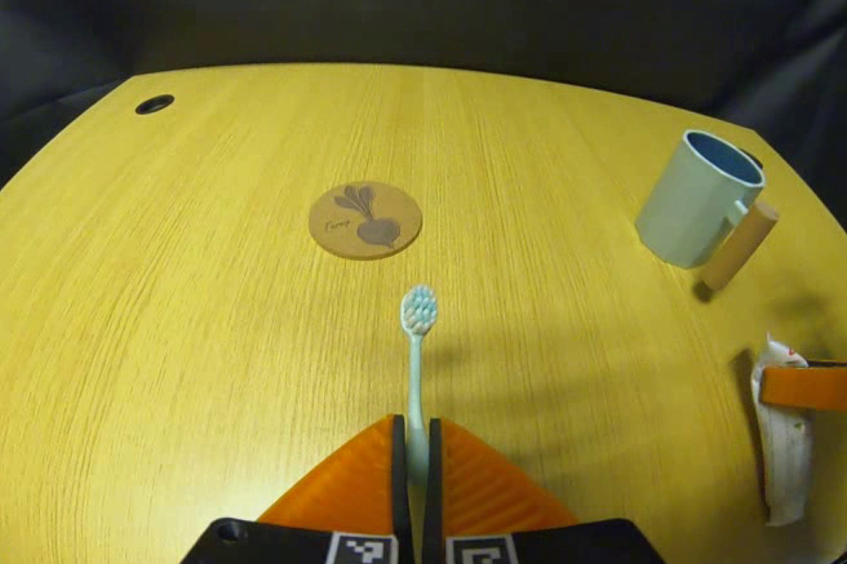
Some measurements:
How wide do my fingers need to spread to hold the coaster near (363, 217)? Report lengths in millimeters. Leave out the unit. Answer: 80
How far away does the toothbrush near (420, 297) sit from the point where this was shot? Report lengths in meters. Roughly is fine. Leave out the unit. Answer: 0.17
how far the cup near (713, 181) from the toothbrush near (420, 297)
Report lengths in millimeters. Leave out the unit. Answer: 213
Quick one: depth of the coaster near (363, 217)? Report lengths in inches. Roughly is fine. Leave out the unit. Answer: 11
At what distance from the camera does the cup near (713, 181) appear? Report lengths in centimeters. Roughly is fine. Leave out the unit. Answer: 22
